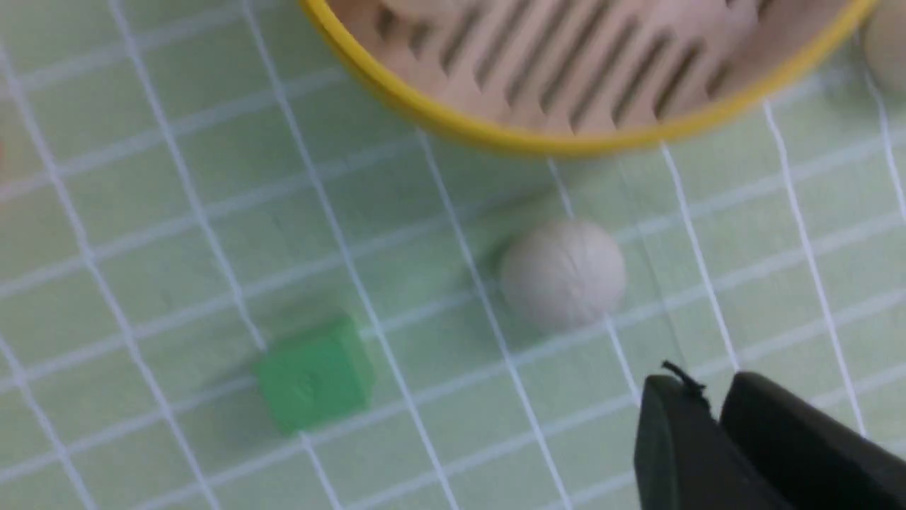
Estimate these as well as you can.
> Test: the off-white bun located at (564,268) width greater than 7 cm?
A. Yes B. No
B. No
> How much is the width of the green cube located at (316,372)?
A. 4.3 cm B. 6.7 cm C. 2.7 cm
A. 4.3 cm
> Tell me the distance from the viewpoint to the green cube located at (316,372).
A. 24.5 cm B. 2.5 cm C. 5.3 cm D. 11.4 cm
A. 24.5 cm
